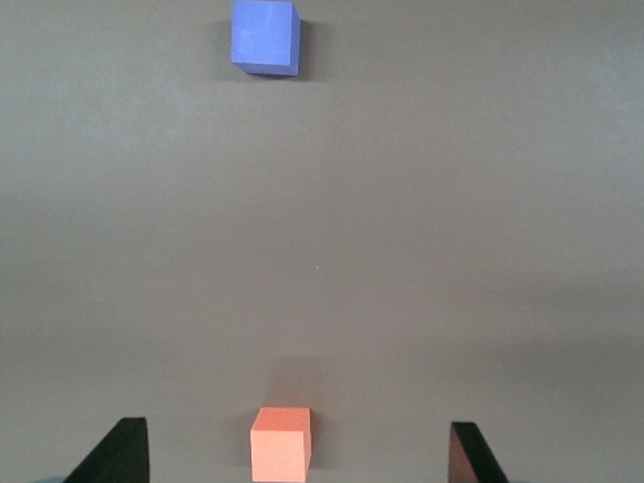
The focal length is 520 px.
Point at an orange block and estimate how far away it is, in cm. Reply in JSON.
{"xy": [282, 429], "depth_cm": 58.2}
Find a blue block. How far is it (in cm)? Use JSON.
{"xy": [264, 25], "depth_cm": 50.6}
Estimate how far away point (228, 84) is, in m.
0.58
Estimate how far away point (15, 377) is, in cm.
64.5
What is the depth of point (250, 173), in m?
0.59
